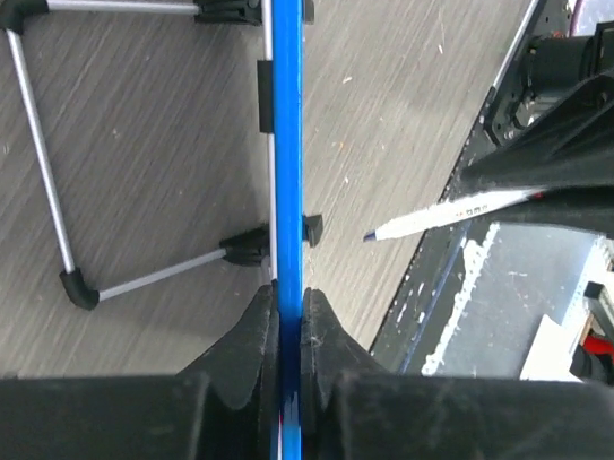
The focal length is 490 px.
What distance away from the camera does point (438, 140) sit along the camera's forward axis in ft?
1.541

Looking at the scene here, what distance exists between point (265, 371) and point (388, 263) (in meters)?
0.380

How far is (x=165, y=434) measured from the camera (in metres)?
0.031

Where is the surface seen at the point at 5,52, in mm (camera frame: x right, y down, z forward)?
(-139, -81, 220)

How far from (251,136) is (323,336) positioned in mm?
241

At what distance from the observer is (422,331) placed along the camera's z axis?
51.6 centimetres

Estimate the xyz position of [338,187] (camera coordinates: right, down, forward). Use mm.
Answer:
(25, -34, 389)

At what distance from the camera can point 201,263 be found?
1.037 feet

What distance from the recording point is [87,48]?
0.243m

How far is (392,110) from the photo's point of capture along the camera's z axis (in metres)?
0.415

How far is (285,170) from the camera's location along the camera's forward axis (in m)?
0.106

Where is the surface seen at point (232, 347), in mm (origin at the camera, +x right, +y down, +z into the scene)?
(-14, 23, 94)

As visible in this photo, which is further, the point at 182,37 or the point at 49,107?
the point at 182,37

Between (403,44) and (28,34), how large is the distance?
28.4 cm

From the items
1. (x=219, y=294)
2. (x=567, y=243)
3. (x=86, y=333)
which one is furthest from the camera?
(x=567, y=243)

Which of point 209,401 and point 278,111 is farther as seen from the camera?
point 278,111

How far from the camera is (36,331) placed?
10.00 inches

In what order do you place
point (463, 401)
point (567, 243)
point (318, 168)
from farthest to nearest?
1. point (567, 243)
2. point (318, 168)
3. point (463, 401)

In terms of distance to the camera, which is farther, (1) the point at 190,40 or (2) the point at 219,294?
(2) the point at 219,294

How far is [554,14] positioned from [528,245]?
284 millimetres

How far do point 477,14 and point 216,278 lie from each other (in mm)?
357

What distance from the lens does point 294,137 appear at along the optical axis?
0.343 ft

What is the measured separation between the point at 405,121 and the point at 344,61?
3.60 inches
